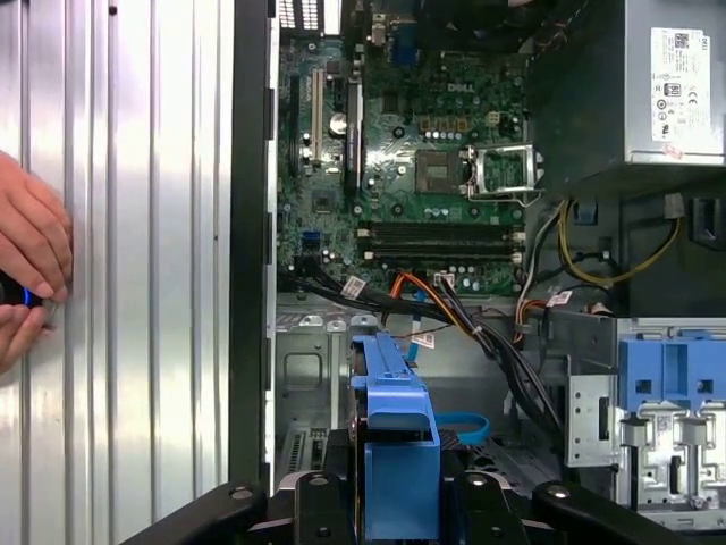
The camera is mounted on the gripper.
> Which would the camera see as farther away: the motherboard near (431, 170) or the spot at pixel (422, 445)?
Between the spot at pixel (422, 445) and the motherboard near (431, 170), the one that lies farther from the camera is the motherboard near (431, 170).
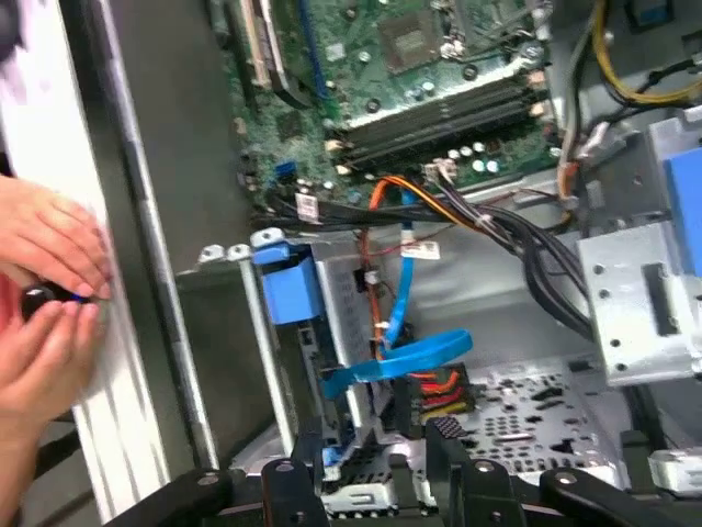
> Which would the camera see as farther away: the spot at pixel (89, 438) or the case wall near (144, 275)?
Between the case wall near (144, 275) and the spot at pixel (89, 438), the one that lies farther from the camera is the spot at pixel (89, 438).
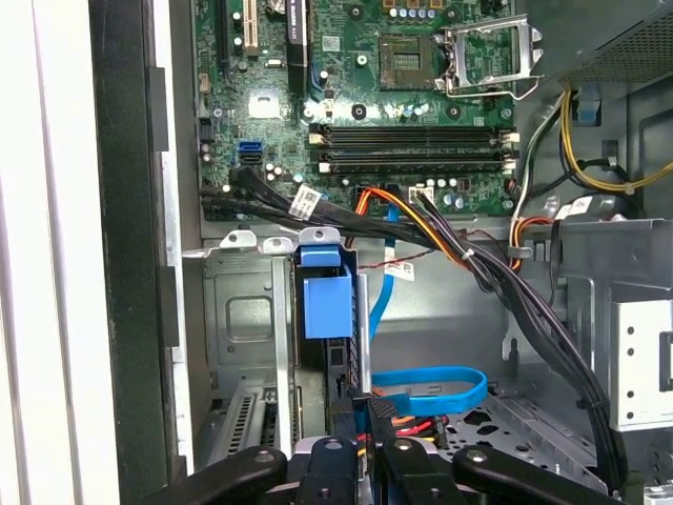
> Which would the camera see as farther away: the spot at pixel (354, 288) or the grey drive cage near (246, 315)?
Between the grey drive cage near (246, 315) and the spot at pixel (354, 288), the one that lies farther from the camera is the grey drive cage near (246, 315).
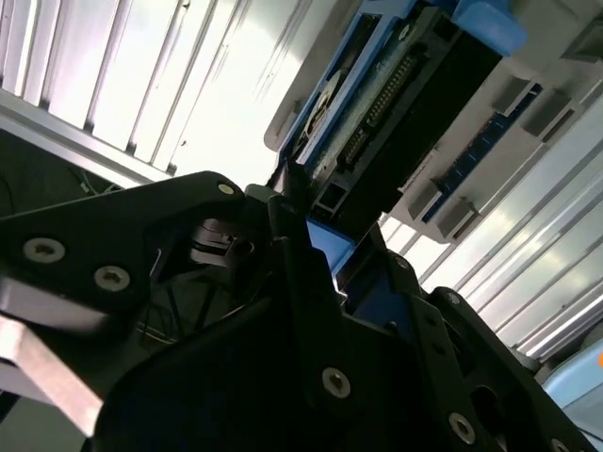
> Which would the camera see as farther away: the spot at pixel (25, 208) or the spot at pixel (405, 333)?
Between the spot at pixel (405, 333) and the spot at pixel (25, 208), the one that lies farther from the camera is the spot at pixel (25, 208).
